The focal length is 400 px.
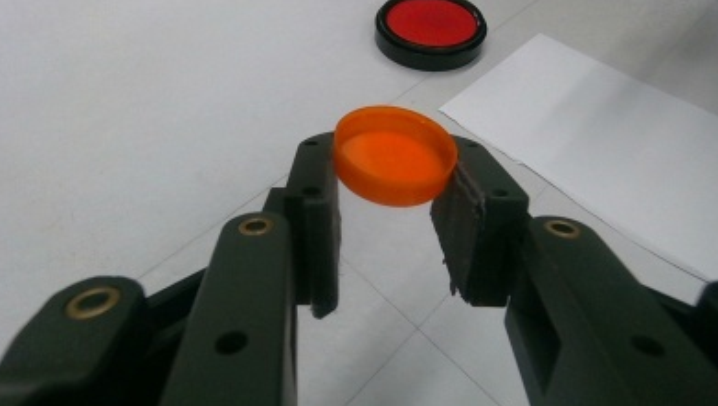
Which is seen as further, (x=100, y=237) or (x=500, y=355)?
(x=100, y=237)

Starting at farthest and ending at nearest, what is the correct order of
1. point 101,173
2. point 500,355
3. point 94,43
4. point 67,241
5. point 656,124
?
point 94,43 > point 656,124 > point 101,173 > point 67,241 > point 500,355

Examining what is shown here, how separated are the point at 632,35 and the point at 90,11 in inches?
14.28

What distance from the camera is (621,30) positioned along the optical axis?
26.5 cm

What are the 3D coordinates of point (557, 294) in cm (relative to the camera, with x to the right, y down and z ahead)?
(3.0, 1.4, 6.1)

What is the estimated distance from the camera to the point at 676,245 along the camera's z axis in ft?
0.563

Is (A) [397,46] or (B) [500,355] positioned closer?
(B) [500,355]

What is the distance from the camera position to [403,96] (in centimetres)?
22.3

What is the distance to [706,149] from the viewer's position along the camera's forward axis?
20.5 centimetres

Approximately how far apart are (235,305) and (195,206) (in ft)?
0.437

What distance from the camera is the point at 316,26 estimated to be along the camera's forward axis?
0.855 feet

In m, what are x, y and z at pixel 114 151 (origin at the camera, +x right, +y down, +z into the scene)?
(-0.120, -0.025, 0.194)

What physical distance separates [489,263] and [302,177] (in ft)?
0.144

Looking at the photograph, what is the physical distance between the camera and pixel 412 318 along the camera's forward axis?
150 mm

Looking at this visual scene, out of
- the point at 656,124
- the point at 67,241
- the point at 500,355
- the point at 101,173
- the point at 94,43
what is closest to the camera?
the point at 500,355

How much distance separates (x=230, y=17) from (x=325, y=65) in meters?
0.083

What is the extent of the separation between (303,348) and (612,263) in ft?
0.351

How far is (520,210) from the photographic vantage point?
0.078 m

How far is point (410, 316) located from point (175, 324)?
0.100 meters

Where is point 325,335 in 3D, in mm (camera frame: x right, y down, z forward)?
(-12, 48, 145)

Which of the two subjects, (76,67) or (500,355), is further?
(76,67)

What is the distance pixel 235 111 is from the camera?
214 millimetres

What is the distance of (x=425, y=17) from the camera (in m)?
0.248
